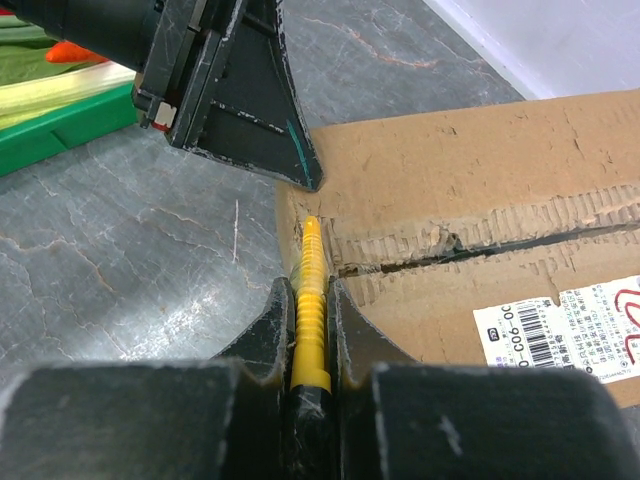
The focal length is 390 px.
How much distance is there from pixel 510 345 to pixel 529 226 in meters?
0.070

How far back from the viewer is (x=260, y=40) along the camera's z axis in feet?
0.575

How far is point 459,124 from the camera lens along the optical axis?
0.243 m

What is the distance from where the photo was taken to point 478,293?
21.0cm

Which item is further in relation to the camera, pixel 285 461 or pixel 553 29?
pixel 553 29

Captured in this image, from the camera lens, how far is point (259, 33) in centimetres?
17.4

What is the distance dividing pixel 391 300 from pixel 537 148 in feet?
0.449

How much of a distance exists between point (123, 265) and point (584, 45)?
54.9 cm

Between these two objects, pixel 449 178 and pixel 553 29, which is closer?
pixel 449 178

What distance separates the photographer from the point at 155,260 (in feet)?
1.269

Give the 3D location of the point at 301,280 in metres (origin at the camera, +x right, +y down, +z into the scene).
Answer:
(-0.006, 0.013, 0.131)

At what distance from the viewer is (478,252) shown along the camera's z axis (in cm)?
21.8

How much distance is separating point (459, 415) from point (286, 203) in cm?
19.2

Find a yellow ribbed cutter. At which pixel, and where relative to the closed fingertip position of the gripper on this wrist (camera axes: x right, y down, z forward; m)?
(310, 290), offset (0.000, -0.002, -0.025)

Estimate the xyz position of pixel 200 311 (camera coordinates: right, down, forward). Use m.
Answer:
(-0.113, 0.068, 0.376)

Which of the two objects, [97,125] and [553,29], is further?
[553,29]

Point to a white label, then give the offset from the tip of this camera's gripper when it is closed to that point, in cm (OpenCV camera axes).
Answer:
(560, 330), offset (13.1, 3.0, 5.7)

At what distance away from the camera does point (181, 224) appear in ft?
1.314

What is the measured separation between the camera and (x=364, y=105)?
464mm

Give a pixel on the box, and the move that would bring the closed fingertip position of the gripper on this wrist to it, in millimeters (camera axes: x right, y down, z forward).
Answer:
(450,170), offset (81, -60, 83)
